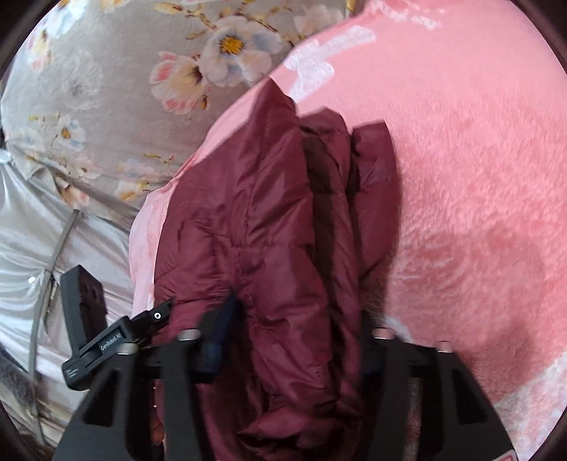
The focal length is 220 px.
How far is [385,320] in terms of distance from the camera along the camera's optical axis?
0.090 meters

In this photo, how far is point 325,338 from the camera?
0.270 feet

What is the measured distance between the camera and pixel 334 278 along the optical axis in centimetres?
9.7

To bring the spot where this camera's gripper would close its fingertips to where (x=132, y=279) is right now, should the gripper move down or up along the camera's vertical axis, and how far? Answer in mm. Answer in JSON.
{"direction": "down", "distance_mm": 151}

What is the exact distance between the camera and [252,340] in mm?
96

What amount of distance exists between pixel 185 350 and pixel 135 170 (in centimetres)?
86.5

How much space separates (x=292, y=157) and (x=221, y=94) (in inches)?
22.57

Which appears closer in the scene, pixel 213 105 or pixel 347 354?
pixel 347 354

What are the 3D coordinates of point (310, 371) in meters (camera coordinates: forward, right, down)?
(0.077, 0.010, 0.054)

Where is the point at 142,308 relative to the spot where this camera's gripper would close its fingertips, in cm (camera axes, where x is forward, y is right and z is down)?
(39.4, -42.1, 17.2)

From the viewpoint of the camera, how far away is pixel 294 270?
0.087m

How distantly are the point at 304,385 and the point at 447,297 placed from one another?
0.234 ft

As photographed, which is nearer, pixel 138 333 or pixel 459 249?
pixel 459 249

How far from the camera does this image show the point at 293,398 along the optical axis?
74 millimetres

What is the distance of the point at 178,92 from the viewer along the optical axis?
1.474 ft

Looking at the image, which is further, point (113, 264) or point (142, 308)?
point (113, 264)

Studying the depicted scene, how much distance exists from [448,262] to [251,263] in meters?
0.092

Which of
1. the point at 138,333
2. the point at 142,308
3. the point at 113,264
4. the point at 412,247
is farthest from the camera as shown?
the point at 113,264

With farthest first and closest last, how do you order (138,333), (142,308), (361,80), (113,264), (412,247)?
1. (113,264)
2. (142,308)
3. (361,80)
4. (138,333)
5. (412,247)

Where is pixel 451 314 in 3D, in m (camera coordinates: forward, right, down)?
(0.068, 0.070, 0.032)

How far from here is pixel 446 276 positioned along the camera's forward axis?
7.7cm

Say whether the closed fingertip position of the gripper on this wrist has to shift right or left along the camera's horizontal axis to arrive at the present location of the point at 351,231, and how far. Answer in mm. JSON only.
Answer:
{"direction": "right", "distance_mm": 31}

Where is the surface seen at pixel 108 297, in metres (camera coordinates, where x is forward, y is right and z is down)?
(0.672, -0.737, 0.250)

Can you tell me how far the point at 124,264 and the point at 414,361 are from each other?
1.070m

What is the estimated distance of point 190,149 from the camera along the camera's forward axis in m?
0.663

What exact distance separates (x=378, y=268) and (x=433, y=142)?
88mm

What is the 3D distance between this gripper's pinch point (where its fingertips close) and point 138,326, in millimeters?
125
